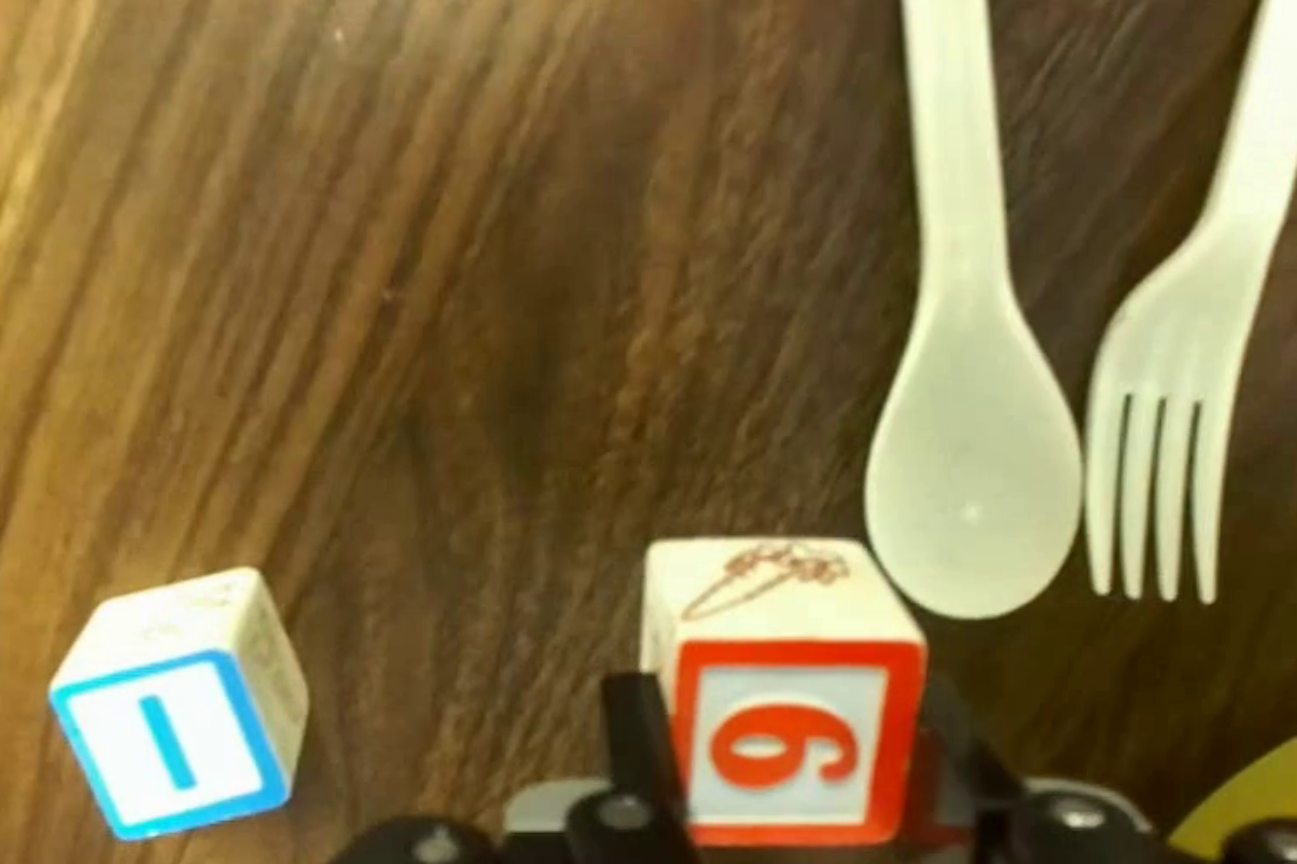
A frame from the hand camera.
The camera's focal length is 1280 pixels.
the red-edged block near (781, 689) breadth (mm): 32
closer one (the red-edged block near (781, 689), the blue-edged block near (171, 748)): red-edged block
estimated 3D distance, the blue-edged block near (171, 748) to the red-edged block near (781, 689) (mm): 97
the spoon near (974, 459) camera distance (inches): 8.4
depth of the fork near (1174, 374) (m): 0.213
